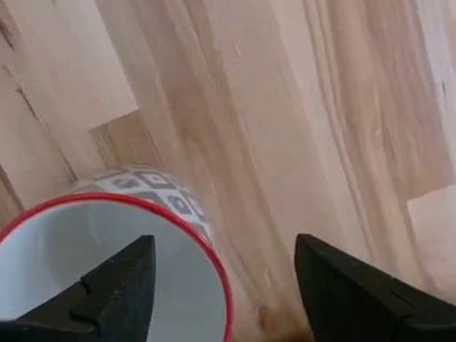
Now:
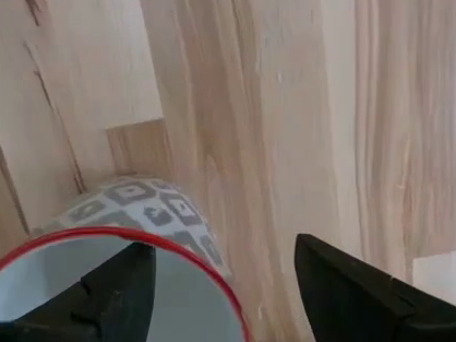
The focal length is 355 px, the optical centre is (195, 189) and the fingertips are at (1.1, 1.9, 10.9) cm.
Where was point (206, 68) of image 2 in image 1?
[169, 56]
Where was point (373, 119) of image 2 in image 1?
[336, 71]
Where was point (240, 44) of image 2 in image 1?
[196, 29]
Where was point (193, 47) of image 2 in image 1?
[154, 41]
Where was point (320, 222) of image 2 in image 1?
[305, 175]
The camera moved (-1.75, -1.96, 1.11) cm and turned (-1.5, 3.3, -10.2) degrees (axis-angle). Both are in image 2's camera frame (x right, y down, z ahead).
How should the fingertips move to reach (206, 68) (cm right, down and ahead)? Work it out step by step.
Match in image 1: (169, 56)
Lens distortion: small
With the camera's turn undone = (169, 56) rotated by (1.5, -3.3, 10.2) degrees = (173, 40)
Shift in x = 173 − 206 = -33 px
Pixels from centre = 173 − 195 = -22 px
Depth = (focal length × move right − pixels from centre × move ahead) / shift = (355 × (-1.75) − (-22) × 1.11) / (-33) = (-621.25 − (-24.42)) / (-33) = -596.83 / (-33) = 18.1 cm
Right of the camera = (x − centre x) × depth / focal length = (206 − 195) × 18.1 / 355 = 0.6 cm
Down from the camera = (y − centre y) × depth / focal length = (68 − 189) × 18.1 / 355 = -6.2 cm
From the fingertips = (right, down, depth) − fingertips = (0.6, -6.2, 18.1) − (1.1, 1.9, 10.9) = (-0.5, -8.1, 7.2) cm
Would the fingertips close on that exact spot? no
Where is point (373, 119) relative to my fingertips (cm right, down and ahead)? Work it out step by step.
Match in image 1: (336, 71)
Lens distortion: small
With the camera's turn undone = (336, 71) rotated by (1.5, -3.3, 10.2) degrees = (333, 88)
Shift in x = 333 − 373 = -40 px
Pixels from centre = 333 − 195 = 138 px
Depth = (focal length × move right − pixels from centre × move ahead) / shift = (355 × (-1.75) − 138 × 1.11) / (-40) = (-621.25 − 153.18) / (-40) = -774.43 / (-40) = 19.4 cm
Right of the camera = (x − centre x) × depth / focal length = (373 − 195) × 19.4 / 355 = 9.7 cm
Down from the camera = (y − centre y) × depth / focal length = (119 − 189) × 19.4 / 355 = -3.8 cm
From the fingertips = (right, down, depth) − fingertips = (9.7, -3.8, 19.4) − (1.1, 1.9, 10.9) = (8.6, -5.7, 8.5) cm
Would the fingertips close on that exact spot? no
